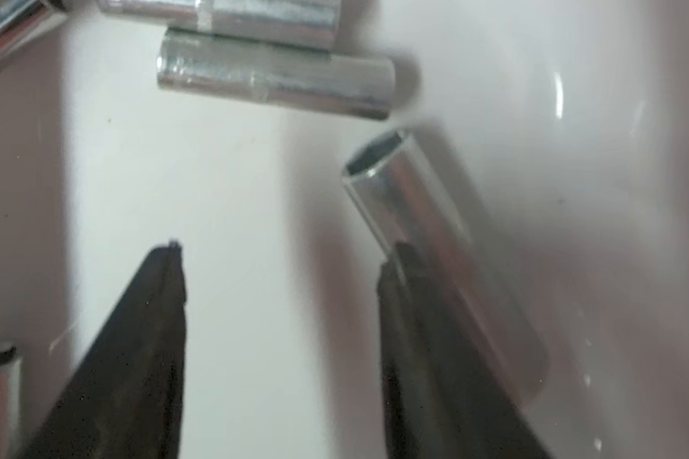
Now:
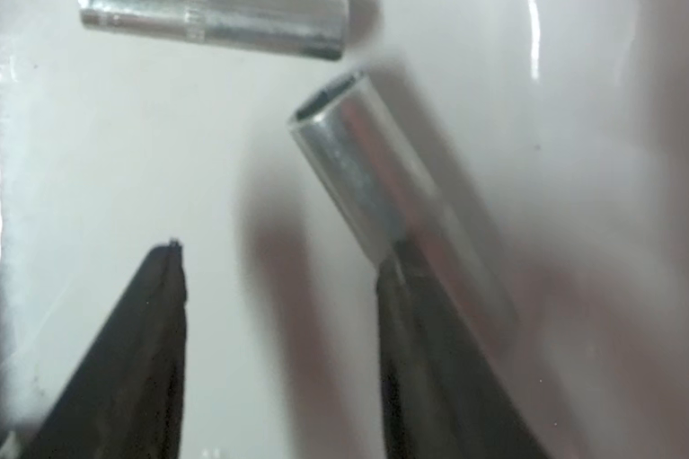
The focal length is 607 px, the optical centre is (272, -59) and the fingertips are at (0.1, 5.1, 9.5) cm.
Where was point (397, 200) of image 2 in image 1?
[440, 249]
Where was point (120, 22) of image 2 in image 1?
[193, 83]
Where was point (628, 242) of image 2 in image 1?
[643, 285]
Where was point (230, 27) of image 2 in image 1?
[290, 89]
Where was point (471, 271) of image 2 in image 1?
[505, 311]
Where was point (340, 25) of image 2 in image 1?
[387, 90]
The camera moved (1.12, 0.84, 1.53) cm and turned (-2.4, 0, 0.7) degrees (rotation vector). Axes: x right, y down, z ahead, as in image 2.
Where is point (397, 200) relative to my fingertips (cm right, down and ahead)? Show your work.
In image 1: (440, 249)
Lens distortion: small
Corrected for the turn = (440, 249) rotated by (2.4, 0, -0.7) degrees = (440, 216)
Disparity in x = 440 − 397 = 43 px
Pixels from centre = 440 − 272 = 168 px
Depth = (focal length × move right − pixels from centre × move ahead) ÷ disparity = (607 × 1.12 − 168 × 1.53) ÷ 43 = (679.84 − 257.04) ÷ 43 = 422.8 ÷ 43 = 9.8 cm
Right of the camera ≈ 2.0 cm
Down from the camera ≈ 3.9 cm
Offset = (right, down, depth) − fingertips = (2.0, 3.9, 9.8) − (0.1, 5.1, 9.5) = (1.9, -1.2, 0.3) cm
If I closed now, would that point be between the fingertips? maybe
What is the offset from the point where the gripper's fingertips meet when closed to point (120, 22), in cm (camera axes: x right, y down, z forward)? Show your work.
In image 1: (193, 83)
Lens distortion: small
Corrected for the turn = (193, 83) rotated by (2.4, 0, -0.7) degrees = (195, 57)
Disparity in x = 195 − 120 = 75 px
Pixels from centre = 195 − 272 = -77 px
Depth = (focal length × move right − pixels from centre × move ahead) ÷ disparity = (607 × 1.12 − (-77) × 1.53) ÷ 75 = (679.84 − (-117.81)) ÷ 75 = 797.65 ÷ 75 = 10.6 cm
Right of the camera = (x − centre x) × depth ÷ focal length = (120 − 272) × 10.6 ÷ 607 = -2.7 cm
Down from the camera = (y − centre y) × depth ÷ focal length = (22 − (-59)) × 10.6 ÷ 607 = 1.4 cm
Offset = (right, down, depth) − fingertips = (-2.7, 1.4, 10.6) − (0.1, 5.1, 9.5) = (-2.8, -3.7, 1.1) cm
If I closed now, would that point be between the fingertips? no
